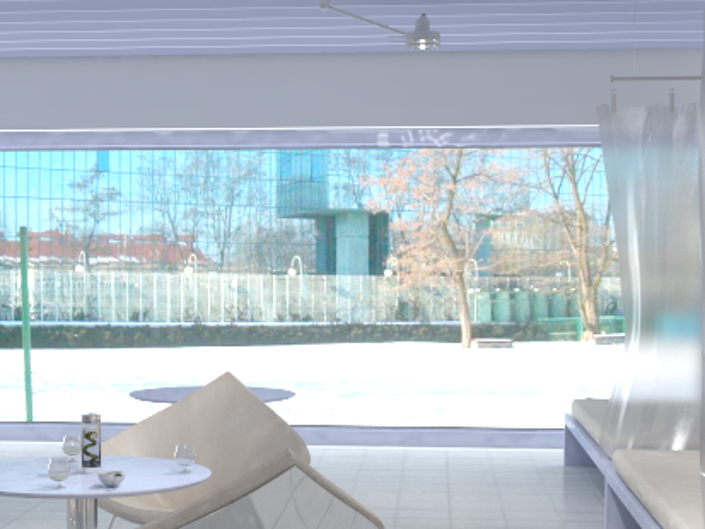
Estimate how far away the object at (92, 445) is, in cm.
481.4
